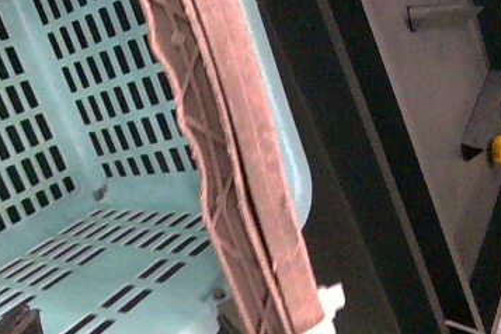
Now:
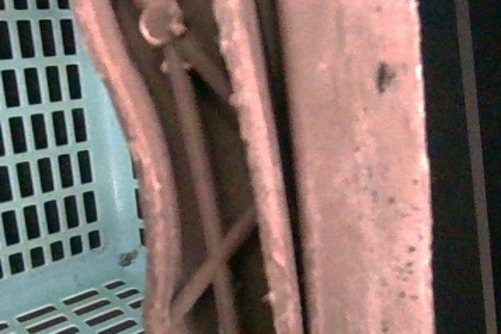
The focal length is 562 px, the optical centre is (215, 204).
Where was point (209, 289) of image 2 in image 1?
moved
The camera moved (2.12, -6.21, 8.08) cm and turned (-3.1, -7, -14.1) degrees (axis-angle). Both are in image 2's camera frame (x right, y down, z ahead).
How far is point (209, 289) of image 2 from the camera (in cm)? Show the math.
Same point in image 1: it moved, so can't triangulate
Depth ≈ 7.7 cm
